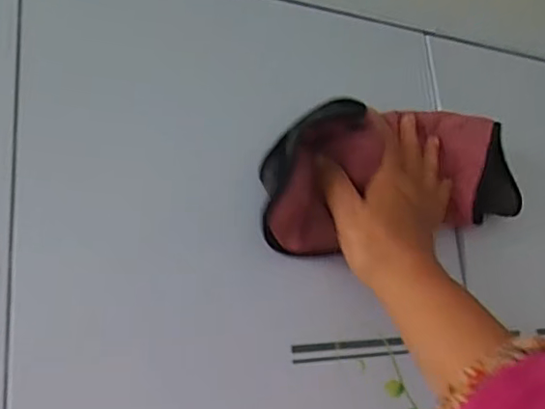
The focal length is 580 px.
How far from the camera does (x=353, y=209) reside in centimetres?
41.0

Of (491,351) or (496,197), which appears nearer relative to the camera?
(491,351)

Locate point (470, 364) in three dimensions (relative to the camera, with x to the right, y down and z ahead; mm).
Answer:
(117, 95, 343)

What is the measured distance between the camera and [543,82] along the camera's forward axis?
65.0 centimetres

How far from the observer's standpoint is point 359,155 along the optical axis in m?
0.439

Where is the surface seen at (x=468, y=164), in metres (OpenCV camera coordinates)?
(0.170, -0.035, 0.503)

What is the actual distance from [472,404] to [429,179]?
20.3 centimetres

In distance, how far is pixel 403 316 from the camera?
0.384 m

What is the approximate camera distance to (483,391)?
0.324 meters

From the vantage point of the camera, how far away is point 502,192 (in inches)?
20.45

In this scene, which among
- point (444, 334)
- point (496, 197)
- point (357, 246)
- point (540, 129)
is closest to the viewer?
point (444, 334)

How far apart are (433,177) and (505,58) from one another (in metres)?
0.280

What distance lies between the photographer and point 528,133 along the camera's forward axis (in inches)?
25.86

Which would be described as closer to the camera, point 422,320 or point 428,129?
point 422,320

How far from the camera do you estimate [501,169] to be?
1.749 feet

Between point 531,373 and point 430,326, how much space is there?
0.067 m

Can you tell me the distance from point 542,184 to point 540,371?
36.8 cm

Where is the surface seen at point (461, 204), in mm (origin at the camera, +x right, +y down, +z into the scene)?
(162, 0, 497)

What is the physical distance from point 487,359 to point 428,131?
23.4 centimetres

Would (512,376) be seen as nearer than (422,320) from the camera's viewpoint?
Yes

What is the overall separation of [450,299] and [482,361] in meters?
0.046

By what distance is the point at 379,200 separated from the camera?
16.48 inches

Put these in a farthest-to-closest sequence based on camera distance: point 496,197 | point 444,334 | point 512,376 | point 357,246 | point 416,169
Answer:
point 496,197 > point 416,169 > point 357,246 > point 444,334 > point 512,376
